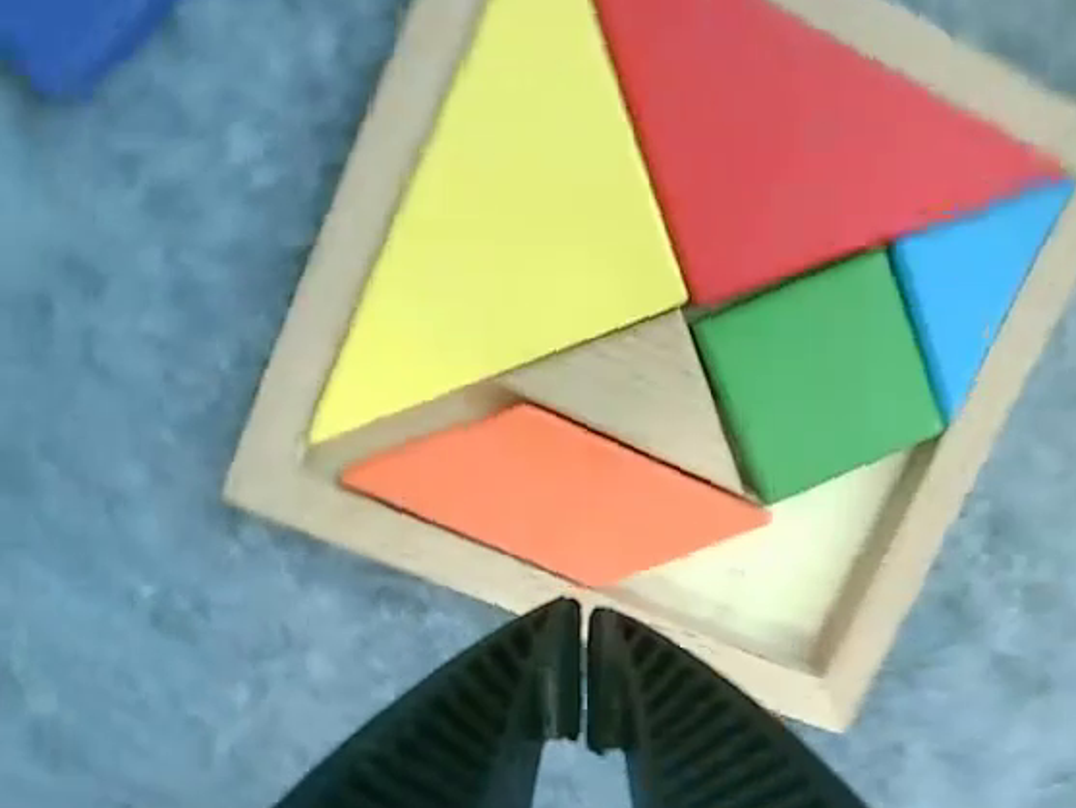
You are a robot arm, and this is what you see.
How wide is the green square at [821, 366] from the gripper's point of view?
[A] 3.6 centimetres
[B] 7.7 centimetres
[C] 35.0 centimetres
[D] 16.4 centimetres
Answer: A
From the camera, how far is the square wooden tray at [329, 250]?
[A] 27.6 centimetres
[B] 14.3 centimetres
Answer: B
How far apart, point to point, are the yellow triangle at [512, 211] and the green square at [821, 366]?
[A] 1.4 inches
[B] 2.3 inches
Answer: B
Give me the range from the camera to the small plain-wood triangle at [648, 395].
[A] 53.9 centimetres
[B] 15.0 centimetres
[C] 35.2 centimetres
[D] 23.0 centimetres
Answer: B
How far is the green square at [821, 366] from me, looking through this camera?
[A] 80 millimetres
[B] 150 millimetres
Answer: B
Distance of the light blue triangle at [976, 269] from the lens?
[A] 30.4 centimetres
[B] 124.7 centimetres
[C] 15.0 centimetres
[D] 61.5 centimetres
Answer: C
